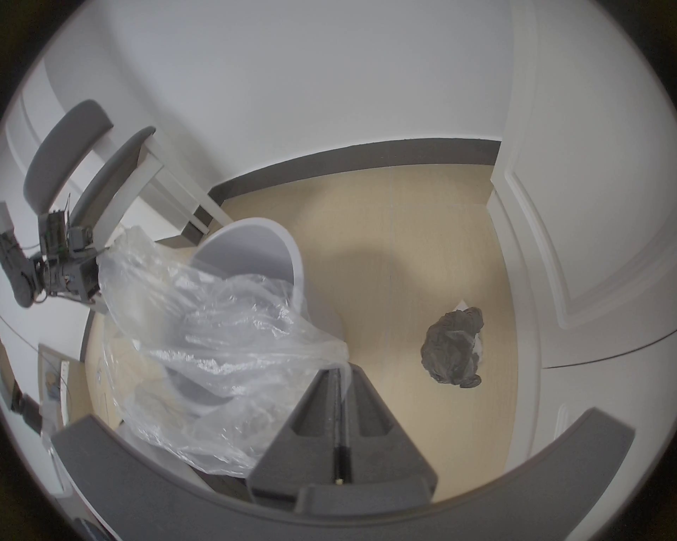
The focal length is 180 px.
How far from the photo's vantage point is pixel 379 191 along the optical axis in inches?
20.29

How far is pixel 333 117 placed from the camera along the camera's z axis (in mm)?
440

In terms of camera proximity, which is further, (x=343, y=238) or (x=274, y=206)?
(x=274, y=206)

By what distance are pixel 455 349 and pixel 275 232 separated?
225 millimetres

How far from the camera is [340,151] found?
1.771 ft

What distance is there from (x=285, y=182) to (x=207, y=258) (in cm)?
56.7

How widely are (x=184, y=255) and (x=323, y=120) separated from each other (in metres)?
0.813

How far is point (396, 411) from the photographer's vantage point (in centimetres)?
26.2

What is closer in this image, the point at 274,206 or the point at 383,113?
the point at 383,113

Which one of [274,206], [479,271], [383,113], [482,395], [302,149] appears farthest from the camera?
[274,206]

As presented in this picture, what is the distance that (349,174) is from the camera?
1.955ft

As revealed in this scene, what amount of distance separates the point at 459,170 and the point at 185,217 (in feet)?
3.404

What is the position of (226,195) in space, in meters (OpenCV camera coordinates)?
(-0.562, -0.377, 0.774)

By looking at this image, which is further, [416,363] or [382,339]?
[382,339]

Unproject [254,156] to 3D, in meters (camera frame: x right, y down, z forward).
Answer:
(-0.325, -0.439, 0.590)

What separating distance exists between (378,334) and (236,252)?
0.290 m

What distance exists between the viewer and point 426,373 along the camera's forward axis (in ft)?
0.912

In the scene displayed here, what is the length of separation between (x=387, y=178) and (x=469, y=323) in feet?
1.686

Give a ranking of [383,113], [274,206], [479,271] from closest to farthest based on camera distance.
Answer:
1. [479,271]
2. [383,113]
3. [274,206]

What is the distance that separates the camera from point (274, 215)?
0.606 metres

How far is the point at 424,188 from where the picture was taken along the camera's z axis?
0.475 metres

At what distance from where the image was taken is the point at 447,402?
9.58 inches

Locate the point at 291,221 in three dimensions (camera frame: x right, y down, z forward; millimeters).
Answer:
(-152, -160, 561)
